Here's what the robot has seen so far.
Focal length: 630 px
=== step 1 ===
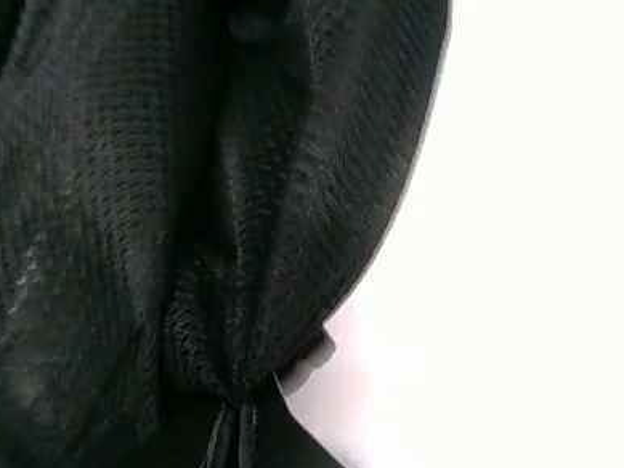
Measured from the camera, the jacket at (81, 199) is 12.7 cm away.
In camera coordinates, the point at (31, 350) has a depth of 12.9 cm.
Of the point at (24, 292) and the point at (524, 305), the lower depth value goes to the point at (24, 292).
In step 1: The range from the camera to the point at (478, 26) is 25.6 cm.
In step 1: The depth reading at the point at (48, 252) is 12.7 cm.
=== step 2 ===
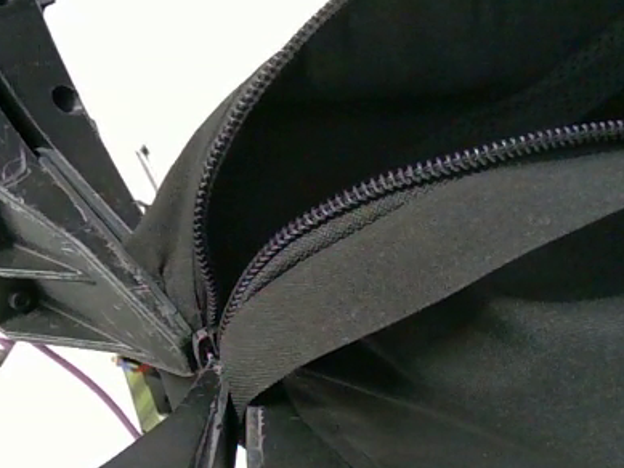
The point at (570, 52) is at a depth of 15.6 cm.
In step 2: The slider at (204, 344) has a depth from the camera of 15.2 cm.
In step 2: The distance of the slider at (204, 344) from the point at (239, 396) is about 3.9 cm.
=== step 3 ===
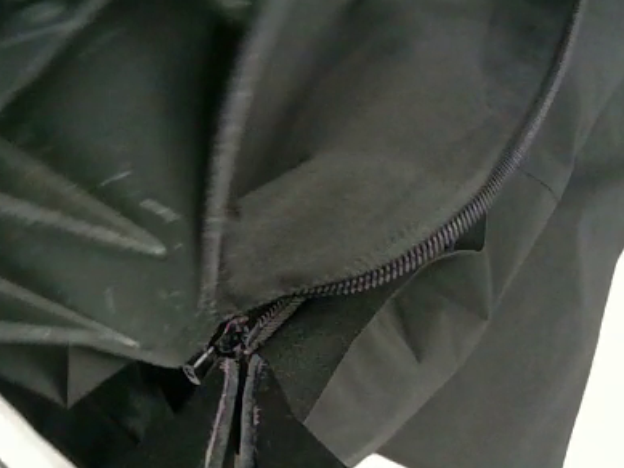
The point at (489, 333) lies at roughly 37.9 cm from the camera.
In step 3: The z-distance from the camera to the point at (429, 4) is 34.8 cm.
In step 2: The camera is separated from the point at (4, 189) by 15.8 cm.
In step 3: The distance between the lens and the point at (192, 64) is 9.0 cm.
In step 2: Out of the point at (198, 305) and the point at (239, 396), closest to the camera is the point at (239, 396).
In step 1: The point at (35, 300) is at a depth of 12.7 cm.
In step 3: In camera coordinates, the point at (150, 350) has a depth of 13.2 cm.
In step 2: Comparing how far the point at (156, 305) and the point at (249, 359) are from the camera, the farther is the point at (156, 305).
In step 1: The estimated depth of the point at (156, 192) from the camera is 13.0 cm.
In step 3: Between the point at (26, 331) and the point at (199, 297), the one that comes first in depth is the point at (26, 331).
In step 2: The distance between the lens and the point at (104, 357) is 59.9 cm.
